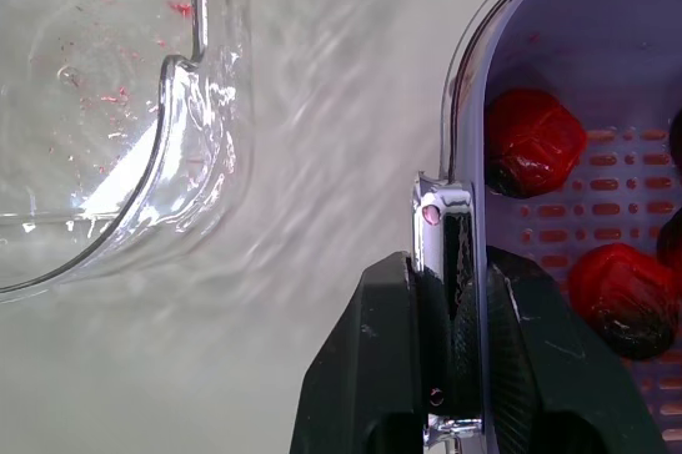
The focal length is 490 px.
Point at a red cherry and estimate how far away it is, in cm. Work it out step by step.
Location: (533, 137)
Opposite edges: (535, 90), (535, 195)
Size in pixels = 195 - 90 = 105 px
Real size ≈ 2.9 cm
Depth = focal length * real size / size in pixels = 490 * 2.9 / 105 = 13.5 cm
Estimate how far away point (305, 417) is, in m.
0.061
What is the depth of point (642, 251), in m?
0.148
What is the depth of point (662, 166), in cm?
14.9
